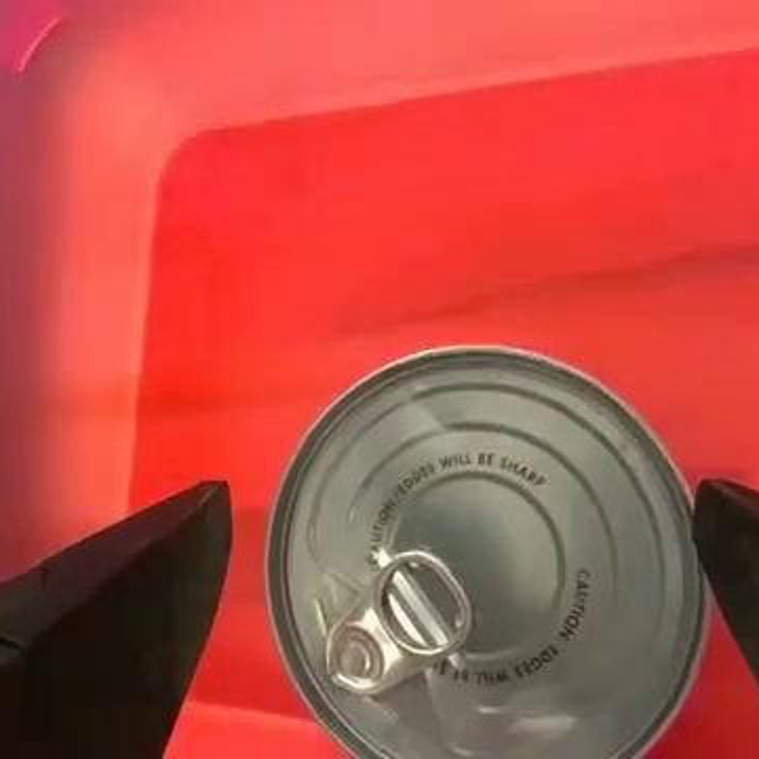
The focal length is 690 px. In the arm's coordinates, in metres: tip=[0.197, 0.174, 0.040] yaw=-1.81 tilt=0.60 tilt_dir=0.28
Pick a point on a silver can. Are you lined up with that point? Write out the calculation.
Silver can: at (488, 553)
Where the gripper would land if lowered vertically: (487, 503)
Offset right in the picture ≈ -0.001 m
Offset up in the picture ≈ -0.008 m
Picture right, in the arm's axes = (cos(yaw), sin(yaw)) = (cos(-1.81), sin(-1.81)) = (-0.237, -0.972)
Picture up, in the arm's axes = (-sin(yaw), cos(yaw)) = (0.972, -0.237)
Move = offset right × picture right + offset up × picture up = -0.001 × (-0.237, -0.972) + (-0.008) × (0.972, -0.237) = (-0.008, 0.003) m
Target = tip + move = (0.197, 0.174) + (-0.008, 0.003) = (0.189, 0.177) m
Length of the move = √((-0.008)² + 0.003²) = 0.009 m
Lined up (within 0.02 m)? 0.009 < 0.02, so yes
